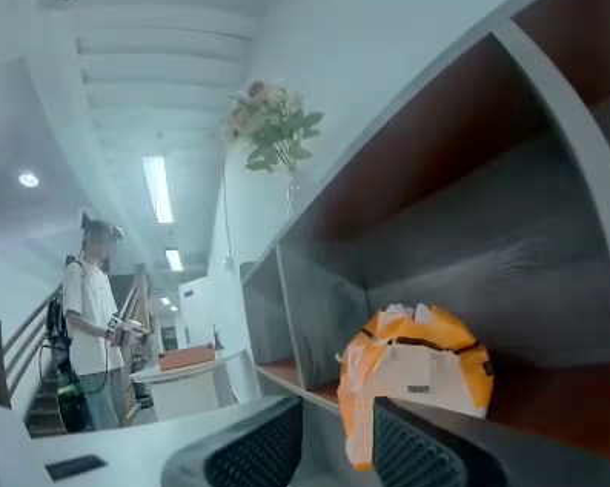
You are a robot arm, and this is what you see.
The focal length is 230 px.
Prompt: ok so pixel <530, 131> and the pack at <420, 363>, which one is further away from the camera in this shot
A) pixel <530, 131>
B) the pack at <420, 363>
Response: A) pixel <530, 131>

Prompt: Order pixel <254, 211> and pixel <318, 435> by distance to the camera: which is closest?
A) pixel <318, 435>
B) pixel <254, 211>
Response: A) pixel <318, 435>

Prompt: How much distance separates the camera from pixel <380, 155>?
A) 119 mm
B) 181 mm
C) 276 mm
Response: B) 181 mm

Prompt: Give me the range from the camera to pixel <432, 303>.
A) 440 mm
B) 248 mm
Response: B) 248 mm

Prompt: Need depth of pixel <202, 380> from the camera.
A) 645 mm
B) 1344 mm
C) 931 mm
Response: C) 931 mm

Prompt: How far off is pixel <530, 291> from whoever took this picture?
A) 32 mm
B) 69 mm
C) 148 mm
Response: C) 148 mm

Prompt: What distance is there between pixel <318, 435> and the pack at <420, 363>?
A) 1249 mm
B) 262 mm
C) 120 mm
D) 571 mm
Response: D) 571 mm

